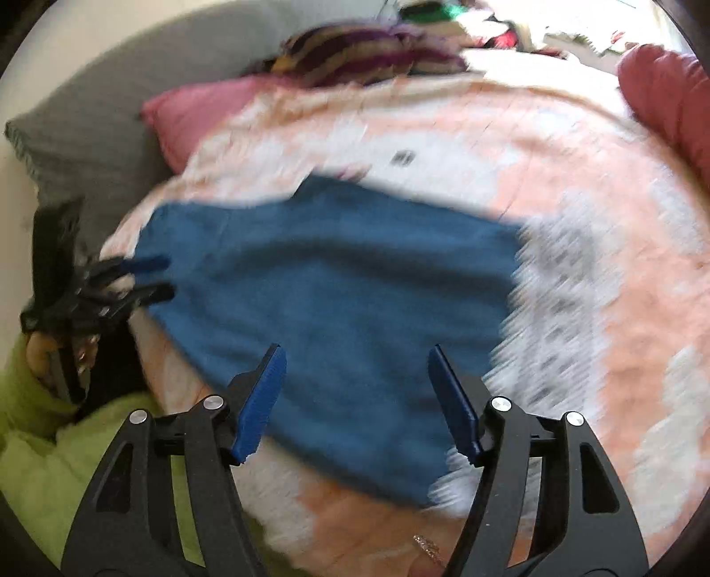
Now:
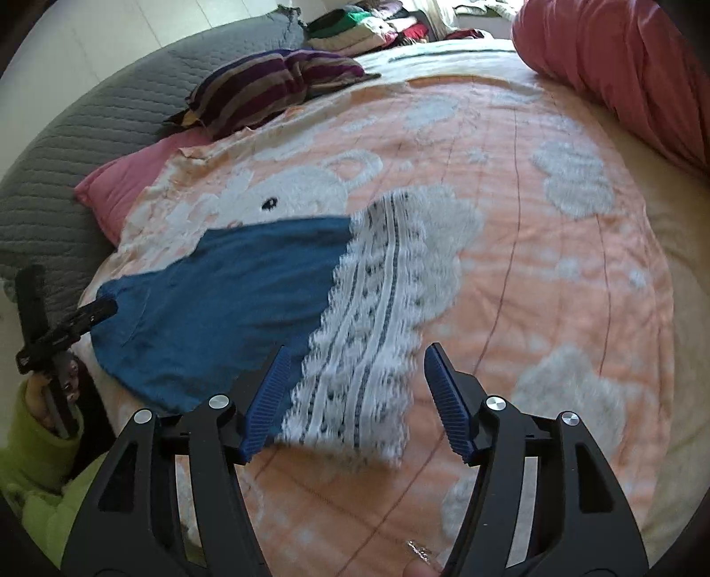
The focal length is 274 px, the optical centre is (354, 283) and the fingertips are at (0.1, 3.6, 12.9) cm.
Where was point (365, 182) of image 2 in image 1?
[508, 167]
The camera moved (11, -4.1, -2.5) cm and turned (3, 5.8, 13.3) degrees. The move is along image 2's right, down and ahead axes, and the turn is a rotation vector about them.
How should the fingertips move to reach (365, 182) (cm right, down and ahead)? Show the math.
Match in image 1: (508, 167)
Lens distortion: too large to triangulate
Depth ≈ 31.2 cm
Right of the camera ≈ 1.4 cm
Down from the camera ≈ -12.0 cm
From the fingertips = (right, down, depth) - fingertips = (1.4, -12.0, 31.2) - (0.1, 3.6, 12.9) = (1.3, -15.6, 18.3) cm
If I closed now, would that point be between the fingertips? no
